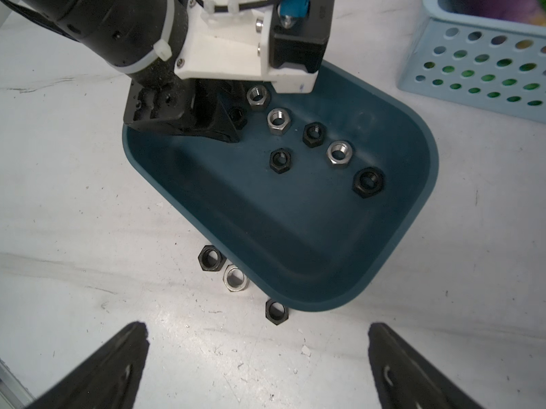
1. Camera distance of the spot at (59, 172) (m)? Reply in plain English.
From where the picture was taken, the spot at (59, 172) is about 0.278 meters away.
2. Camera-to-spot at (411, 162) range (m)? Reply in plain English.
The spot at (411, 162) appears at a camera distance of 0.200 meters.
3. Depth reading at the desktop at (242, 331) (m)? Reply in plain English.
From the lens, the desktop at (242, 331) is about 0.215 meters away.
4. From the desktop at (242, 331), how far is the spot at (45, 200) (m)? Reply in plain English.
Taking depth into account, the desktop at (242, 331) and the spot at (45, 200) are 0.290 meters apart.
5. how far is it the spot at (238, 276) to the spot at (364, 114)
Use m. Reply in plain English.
From the spot at (238, 276) to the spot at (364, 114) it is 0.182 meters.
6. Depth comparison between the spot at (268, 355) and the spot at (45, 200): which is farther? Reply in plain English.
Looking at the spot at (268, 355) and the spot at (45, 200), the one further back is the spot at (45, 200).
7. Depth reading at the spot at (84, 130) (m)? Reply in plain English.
The distance between the lens and the spot at (84, 130) is 0.289 meters.
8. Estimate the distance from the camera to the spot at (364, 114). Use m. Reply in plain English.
From the lens, the spot at (364, 114) is about 0.205 meters away.
